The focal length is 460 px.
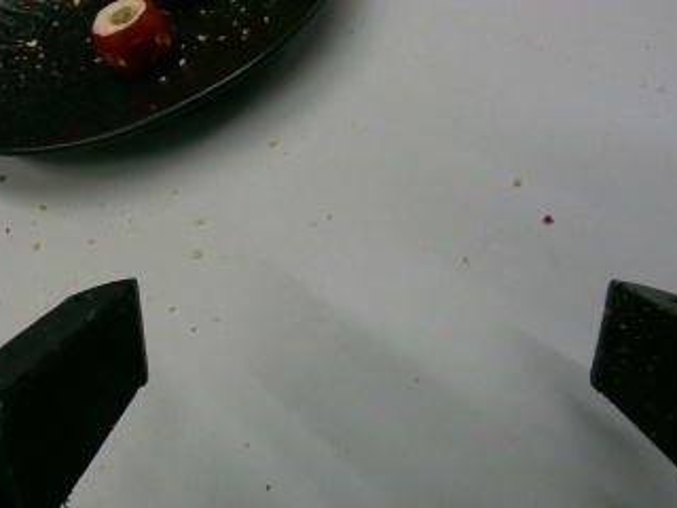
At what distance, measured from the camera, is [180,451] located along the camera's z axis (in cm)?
11.7

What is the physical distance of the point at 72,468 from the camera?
0.065 meters

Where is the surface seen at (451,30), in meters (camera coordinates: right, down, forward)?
(0.044, -0.088, 0.181)

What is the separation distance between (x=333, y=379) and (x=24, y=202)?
0.146 meters

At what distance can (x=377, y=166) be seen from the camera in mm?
153

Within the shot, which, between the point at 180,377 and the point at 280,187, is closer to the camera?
the point at 180,377

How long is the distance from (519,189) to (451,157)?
24 millimetres

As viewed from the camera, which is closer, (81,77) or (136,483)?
(136,483)

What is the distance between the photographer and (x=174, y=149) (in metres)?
0.176

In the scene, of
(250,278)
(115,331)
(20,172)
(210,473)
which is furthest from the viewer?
(20,172)

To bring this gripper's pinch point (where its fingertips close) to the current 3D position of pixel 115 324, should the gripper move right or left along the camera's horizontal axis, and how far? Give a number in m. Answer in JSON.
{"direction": "left", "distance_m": 0.044}

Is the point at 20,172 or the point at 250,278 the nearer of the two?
the point at 250,278

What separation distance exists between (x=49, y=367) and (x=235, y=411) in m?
0.065

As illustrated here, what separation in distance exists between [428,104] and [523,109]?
3.1 cm

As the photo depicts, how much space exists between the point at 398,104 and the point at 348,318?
0.083m

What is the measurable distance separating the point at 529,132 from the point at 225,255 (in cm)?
10.5

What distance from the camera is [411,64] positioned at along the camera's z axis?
0.574 ft

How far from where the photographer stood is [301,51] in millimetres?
192

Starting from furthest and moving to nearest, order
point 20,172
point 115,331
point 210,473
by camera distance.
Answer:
1. point 20,172
2. point 210,473
3. point 115,331

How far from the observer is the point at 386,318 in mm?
125

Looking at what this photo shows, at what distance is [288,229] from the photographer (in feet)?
0.481

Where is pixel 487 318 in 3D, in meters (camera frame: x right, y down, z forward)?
(0.039, 0.017, 0.120)

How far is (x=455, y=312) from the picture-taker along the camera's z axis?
4.83 inches

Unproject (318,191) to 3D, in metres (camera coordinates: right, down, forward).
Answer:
(-0.007, -0.021, 0.152)

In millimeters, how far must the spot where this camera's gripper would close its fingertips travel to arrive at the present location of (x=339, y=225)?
35

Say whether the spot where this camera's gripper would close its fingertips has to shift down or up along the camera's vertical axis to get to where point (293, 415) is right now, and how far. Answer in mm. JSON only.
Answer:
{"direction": "down", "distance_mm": 35}

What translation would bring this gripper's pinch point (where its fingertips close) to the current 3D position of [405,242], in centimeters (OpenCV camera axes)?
(1.4, -1.0, 2.4)
